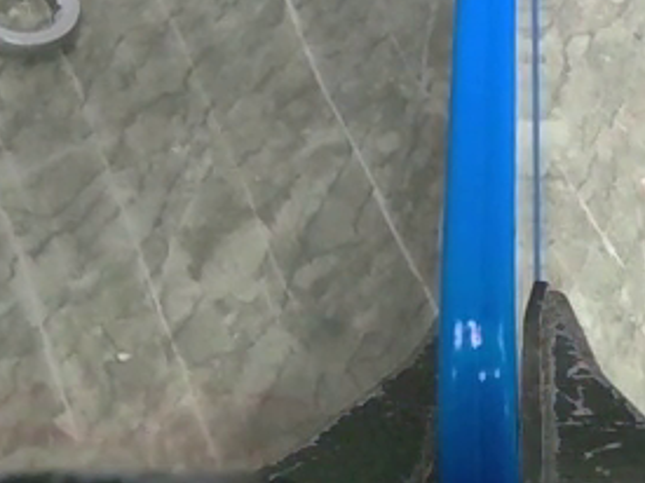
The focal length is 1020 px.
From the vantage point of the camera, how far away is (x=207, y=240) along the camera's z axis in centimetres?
29.9

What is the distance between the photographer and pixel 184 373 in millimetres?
281

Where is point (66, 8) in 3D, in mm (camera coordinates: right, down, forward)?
(-70, -66, 305)

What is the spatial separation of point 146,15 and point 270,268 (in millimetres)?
88

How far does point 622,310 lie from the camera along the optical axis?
339 millimetres

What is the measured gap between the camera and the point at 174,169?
1.000 feet

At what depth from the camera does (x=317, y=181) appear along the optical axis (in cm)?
32.0

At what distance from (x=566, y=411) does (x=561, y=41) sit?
0.314 m

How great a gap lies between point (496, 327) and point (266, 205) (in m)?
0.216

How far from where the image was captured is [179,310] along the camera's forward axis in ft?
0.944

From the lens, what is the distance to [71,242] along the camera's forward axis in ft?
0.938

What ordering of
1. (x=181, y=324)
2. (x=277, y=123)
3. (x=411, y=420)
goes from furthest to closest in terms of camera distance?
(x=277, y=123) > (x=181, y=324) > (x=411, y=420)

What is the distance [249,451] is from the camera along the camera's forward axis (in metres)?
0.277

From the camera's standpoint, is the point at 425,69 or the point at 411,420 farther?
the point at 425,69

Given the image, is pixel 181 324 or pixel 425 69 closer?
pixel 181 324

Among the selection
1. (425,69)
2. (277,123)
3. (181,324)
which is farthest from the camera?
(425,69)

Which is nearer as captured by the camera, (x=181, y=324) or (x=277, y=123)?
(x=181, y=324)

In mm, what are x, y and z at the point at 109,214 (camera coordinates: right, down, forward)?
(-55, -8, 292)

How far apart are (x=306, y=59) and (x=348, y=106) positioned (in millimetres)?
20

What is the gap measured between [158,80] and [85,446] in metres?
0.109

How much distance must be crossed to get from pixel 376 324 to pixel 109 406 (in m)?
0.077

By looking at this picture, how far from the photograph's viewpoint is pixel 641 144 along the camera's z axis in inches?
14.81

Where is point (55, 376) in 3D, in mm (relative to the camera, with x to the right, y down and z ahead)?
(-63, 32, 270)
